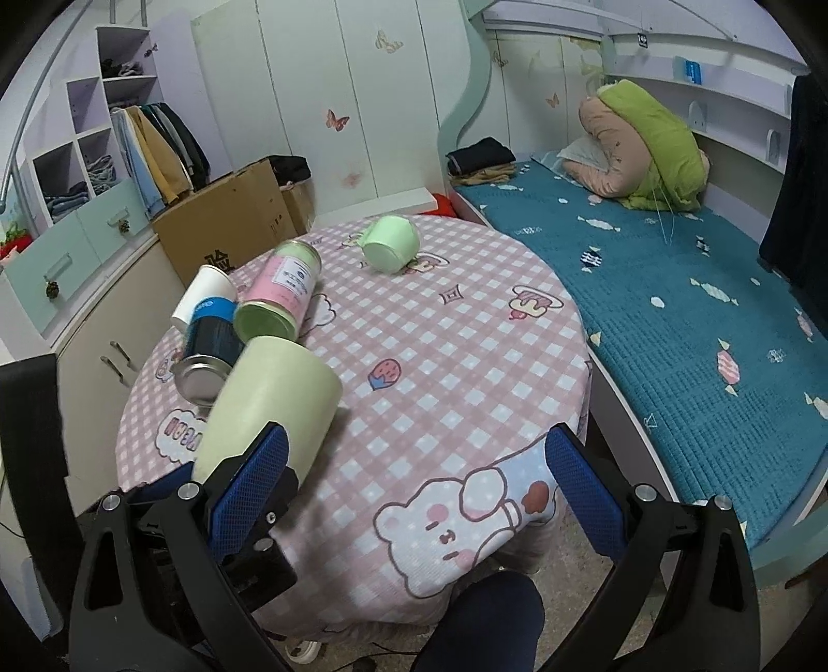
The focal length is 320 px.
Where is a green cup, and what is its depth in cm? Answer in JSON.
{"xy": [389, 243], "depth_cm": 34.0}
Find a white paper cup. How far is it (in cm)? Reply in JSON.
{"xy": [211, 280], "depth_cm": 35.9}
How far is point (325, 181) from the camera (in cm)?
154.1
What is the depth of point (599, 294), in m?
0.685
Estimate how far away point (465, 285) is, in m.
0.327
